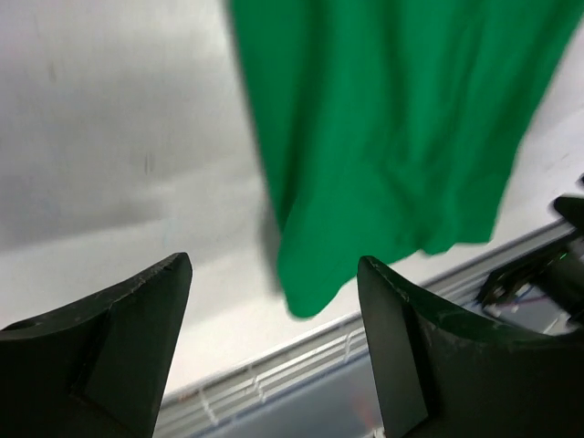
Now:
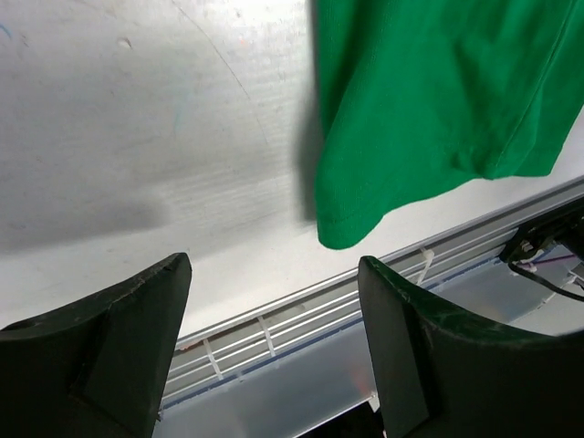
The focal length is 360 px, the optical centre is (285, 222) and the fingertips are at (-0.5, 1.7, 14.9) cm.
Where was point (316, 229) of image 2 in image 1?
[285, 298]
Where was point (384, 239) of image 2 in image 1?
[344, 304]
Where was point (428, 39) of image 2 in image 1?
[354, 169]
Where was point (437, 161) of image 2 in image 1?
[384, 241]
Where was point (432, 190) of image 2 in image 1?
[388, 259]
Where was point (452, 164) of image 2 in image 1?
[396, 243]
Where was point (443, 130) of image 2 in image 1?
[384, 221]
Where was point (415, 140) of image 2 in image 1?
[359, 232]
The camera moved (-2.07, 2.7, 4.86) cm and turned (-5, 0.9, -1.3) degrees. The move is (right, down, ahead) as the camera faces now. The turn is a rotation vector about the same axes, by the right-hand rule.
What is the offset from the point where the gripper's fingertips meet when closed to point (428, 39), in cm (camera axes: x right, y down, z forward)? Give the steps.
Same point in image 1: (354, 169)
Lens distortion: small
With the camera's turn undone = (354, 169) rotated by (5, -0.9, 1.3) degrees = (351, 138)
Disparity in y = 138 - 39 = 99 px
Pixels from centre = 138 - 222 = -84 px
Depth = (focal length * move down - pixels from centre * move ahead) / disparity = (360 * 2.7 - (-84) * 4.86) / 99 = (972 - (-408.24)) / 99 = 1380.24 / 99 = 13.9 cm
Right of the camera: about 5.6 cm
Down from the camera: about -7.2 cm
Offset = (right, down, depth) - fingertips = (5.6, -7.2, 13.9) - (-0.5, 1.7, 14.9) = (6.1, -8.9, -1.0) cm
Would closing now pinch that exact spot? no
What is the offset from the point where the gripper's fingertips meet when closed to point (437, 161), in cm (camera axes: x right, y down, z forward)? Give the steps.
Same point in image 1: (384, 241)
Lens distortion: small
With the camera's turn undone = (384, 241) rotated by (5, -0.9, 1.3) degrees = (378, 212)
Disparity in x = 378 - 437 = -59 px
Pixels from centre = 378 - 285 = 93 px
Depth = (focal length * move right - pixels from centre * move ahead) / disparity = (360 * (-2.07) - 93 * 4.86) / (-59) = (-745.2 - 451.98) / (-59) = -1197.18 / (-59) = 20.3 cm
Right of the camera = (x - centre x) * depth / focal length = (437 - 285) * 20.3 / 360 = 8.6 cm
Down from the camera = (y - centre y) * depth / focal length = (161 - 222) * 20.3 / 360 = -3.4 cm
Offset = (right, down, depth) - fingertips = (8.6, -3.4, 20.3) - (-0.5, 1.7, 14.9) = (9.1, -5.1, 5.4) cm
Would closing now pinch that exact spot? no
